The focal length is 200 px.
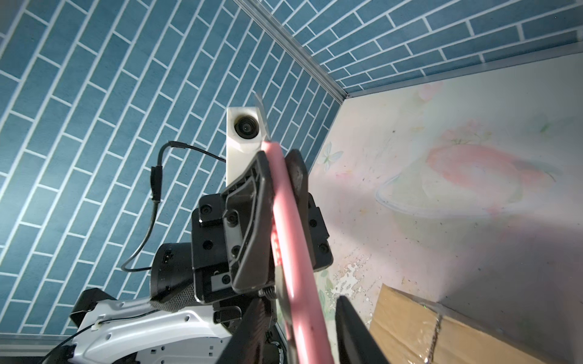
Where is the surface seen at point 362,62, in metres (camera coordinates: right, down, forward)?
(0.194, -0.355, 0.604)

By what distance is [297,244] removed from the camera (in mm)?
84

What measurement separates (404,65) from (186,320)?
2.259 ft

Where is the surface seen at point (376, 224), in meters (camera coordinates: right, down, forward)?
(0.182, 0.072, 0.466)

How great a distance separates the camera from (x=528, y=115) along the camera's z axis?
0.331m

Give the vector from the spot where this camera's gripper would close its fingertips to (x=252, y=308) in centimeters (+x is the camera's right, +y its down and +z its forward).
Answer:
(-1.7, -0.5, -0.9)

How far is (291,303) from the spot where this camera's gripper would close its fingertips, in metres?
0.021

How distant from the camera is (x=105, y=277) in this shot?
0.569m

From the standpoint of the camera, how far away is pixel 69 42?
1.433 ft

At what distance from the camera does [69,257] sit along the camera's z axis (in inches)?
20.53

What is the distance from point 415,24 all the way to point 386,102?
179 mm

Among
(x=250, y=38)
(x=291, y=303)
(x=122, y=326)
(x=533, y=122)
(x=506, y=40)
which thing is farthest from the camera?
(x=250, y=38)

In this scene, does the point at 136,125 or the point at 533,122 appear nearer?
the point at 533,122

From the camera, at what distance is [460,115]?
414 mm

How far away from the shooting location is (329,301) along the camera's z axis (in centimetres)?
48.6

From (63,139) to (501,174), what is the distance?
34.30 inches

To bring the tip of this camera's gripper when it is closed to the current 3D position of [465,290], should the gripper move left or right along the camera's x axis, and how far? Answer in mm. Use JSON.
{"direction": "right", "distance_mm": 256}

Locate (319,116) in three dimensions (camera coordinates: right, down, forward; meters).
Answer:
(0.089, -0.266, 0.785)

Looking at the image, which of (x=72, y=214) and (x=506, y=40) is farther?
(x=72, y=214)

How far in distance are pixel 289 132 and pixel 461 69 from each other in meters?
0.488

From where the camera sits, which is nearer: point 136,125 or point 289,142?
point 136,125

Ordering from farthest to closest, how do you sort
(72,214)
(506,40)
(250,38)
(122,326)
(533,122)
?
1. (250,38)
2. (72,214)
3. (506,40)
4. (533,122)
5. (122,326)

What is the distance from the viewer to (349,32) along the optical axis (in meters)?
0.533

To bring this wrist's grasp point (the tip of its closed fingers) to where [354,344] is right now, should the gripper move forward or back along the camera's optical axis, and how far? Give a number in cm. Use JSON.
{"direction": "back", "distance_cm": 2.8}

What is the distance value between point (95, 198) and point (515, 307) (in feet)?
2.755

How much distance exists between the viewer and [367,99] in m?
0.655

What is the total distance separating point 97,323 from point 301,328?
0.316 m
